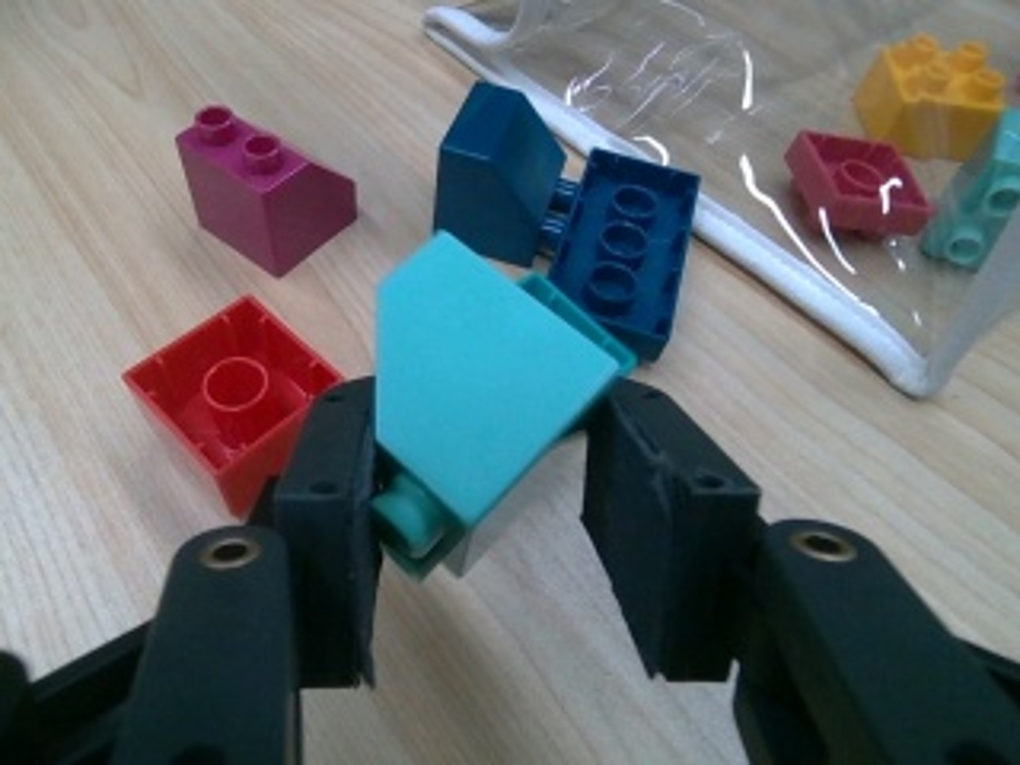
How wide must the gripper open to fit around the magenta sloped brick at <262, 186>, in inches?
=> ~1.7 in
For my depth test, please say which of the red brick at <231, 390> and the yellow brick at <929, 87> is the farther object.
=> the yellow brick
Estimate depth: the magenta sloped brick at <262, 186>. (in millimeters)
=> ~161 mm
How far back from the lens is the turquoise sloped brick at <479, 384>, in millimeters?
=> ~84 mm
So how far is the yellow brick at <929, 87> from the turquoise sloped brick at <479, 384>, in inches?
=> ~8.6 in
